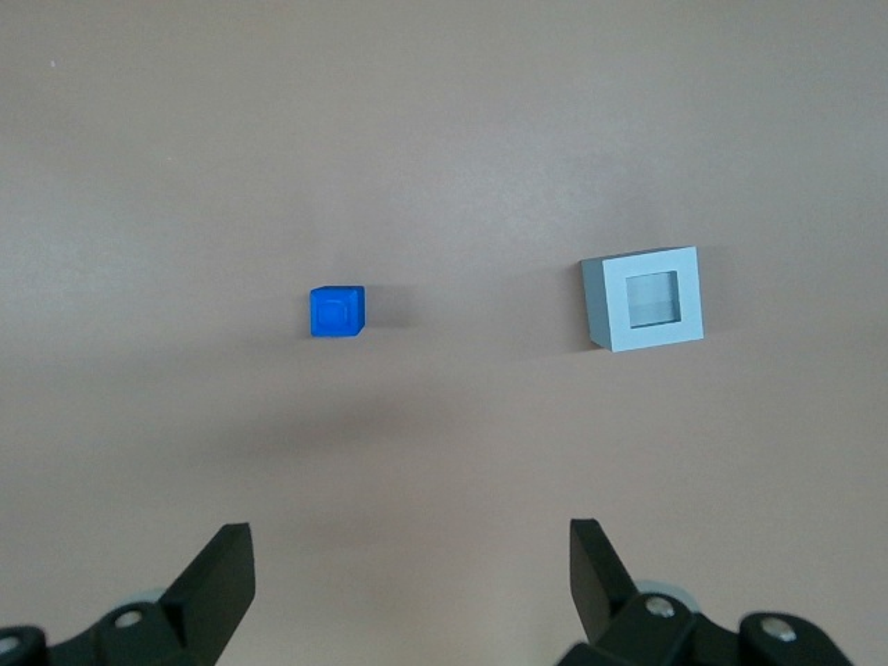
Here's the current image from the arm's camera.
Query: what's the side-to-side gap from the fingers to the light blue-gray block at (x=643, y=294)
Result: 194 mm right or so.
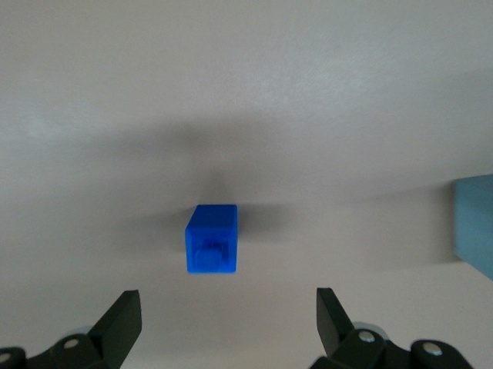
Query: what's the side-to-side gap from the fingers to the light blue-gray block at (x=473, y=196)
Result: 232 mm right or so.
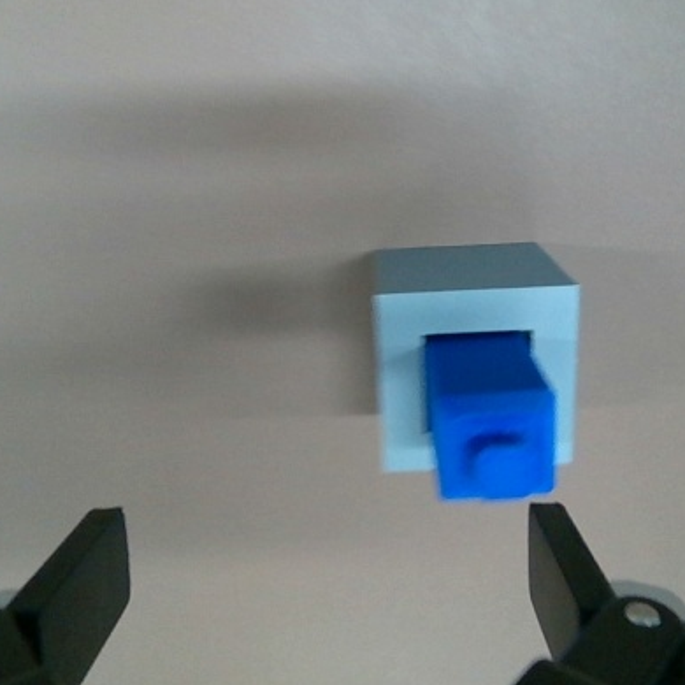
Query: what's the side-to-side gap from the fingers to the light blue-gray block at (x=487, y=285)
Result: 59 mm right or so.
